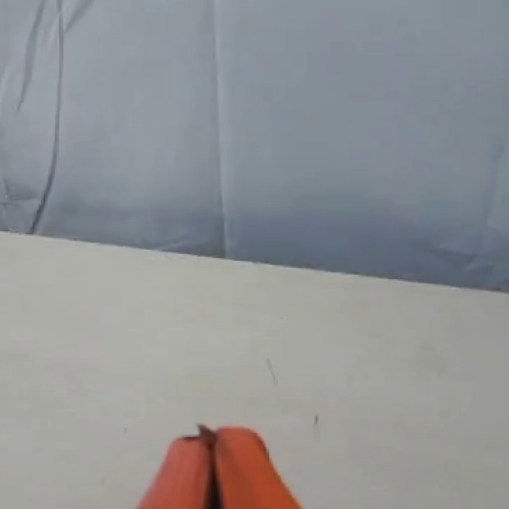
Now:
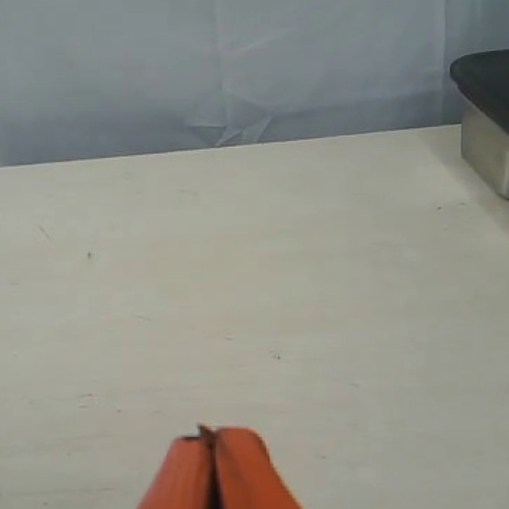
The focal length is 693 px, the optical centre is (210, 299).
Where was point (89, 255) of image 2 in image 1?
[314, 424]
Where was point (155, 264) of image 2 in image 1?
[385, 461]
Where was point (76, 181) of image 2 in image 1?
[308, 303]
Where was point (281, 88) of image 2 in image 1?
out of view
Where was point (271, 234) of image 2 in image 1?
out of view
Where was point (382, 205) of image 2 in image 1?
out of view
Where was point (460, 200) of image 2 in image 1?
out of view
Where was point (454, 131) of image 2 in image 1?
out of view
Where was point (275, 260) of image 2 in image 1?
out of view
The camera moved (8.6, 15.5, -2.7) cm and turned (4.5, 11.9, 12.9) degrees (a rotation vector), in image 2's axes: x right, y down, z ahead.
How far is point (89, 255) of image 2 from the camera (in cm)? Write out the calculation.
In image 1: (314, 424)
Lens distortion: small
Without the rotation = (314, 424) rotated by (-4.5, -11.9, -12.9) degrees = (202, 468)
Disparity in y = 468 - 255 = 213 px
Pixels from centre = 468 - 299 = 169 px
Depth = (focal length · move down - pixels from centre · move ahead) / disparity = (693 · 15.5 - 169 · (-2.7)) / 213 = (10741.5 - (-456.3)) / 213 = 11197.8 / 213 = 52.6 cm
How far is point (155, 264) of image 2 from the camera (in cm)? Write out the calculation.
In image 1: (385, 461)
Lens distortion: small
Without the rotation = (385, 461) rotated by (-4.5, -11.9, -12.9) degrees = (277, 486)
Disparity in y = 486 - 264 = 222 px
Pixels from centre = 486 - 299 = 187 px
Depth = (focal length · move down - pixels from centre · move ahead) / disparity = (693 · 15.5 - 187 · (-2.7)) / 222 = (10741.5 - (-504.9)) / 222 = 11246.4 / 222 = 50.7 cm
